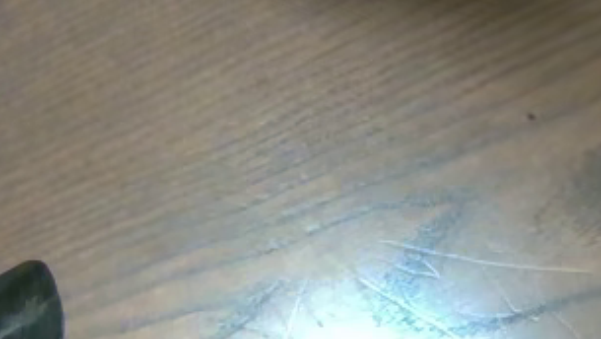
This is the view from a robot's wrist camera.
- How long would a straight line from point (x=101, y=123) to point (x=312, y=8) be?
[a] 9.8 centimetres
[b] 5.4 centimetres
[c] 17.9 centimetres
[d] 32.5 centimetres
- a
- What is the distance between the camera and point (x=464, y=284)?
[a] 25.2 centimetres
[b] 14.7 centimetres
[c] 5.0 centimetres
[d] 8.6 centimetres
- a
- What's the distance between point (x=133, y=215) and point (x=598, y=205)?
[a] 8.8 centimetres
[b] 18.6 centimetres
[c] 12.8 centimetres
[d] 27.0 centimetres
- b
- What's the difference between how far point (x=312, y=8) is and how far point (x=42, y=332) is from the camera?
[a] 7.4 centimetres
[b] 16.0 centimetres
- b
